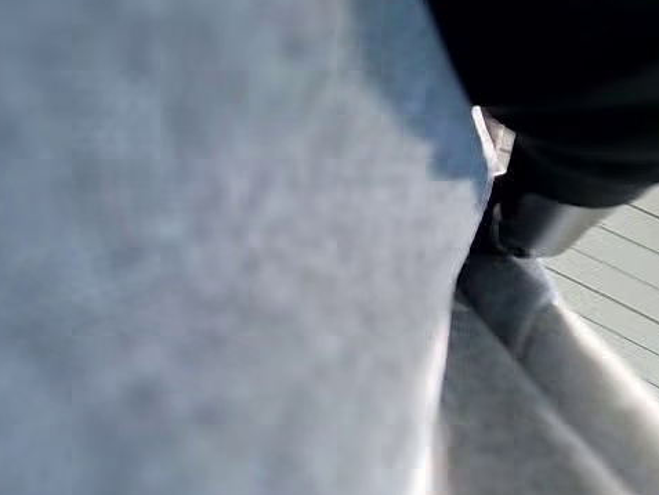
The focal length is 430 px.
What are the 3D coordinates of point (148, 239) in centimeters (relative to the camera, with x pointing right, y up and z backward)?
(-2.1, 0.1, -5.0)

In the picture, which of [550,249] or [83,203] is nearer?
[83,203]

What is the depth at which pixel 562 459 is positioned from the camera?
0.200ft

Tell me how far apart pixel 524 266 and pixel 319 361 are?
0.151ft

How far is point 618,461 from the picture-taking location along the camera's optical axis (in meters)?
0.062

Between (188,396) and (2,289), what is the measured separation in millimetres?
23

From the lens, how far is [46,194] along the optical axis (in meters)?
0.050

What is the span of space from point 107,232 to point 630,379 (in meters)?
0.081

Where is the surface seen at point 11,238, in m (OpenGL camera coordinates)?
(-0.036, 0.001, -0.050)

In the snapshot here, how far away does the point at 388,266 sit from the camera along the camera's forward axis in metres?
0.068

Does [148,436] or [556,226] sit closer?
[148,436]

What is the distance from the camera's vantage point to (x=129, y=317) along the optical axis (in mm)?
50

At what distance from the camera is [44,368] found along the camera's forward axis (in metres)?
0.049

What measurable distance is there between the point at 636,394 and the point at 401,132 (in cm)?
5.7

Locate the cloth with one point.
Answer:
(172,239)

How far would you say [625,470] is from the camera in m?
0.062

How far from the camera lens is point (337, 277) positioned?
63 mm
